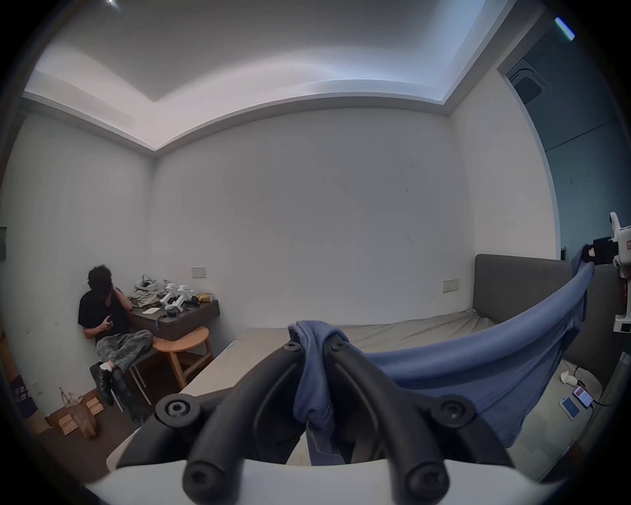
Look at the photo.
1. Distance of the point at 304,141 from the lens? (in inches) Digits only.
53.4
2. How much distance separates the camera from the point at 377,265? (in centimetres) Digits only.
134.5
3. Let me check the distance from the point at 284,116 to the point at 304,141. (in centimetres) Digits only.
35.4
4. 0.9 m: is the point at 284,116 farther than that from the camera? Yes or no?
Yes.
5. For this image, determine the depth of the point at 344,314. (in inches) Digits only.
54.4
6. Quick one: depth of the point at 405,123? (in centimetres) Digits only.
126.4
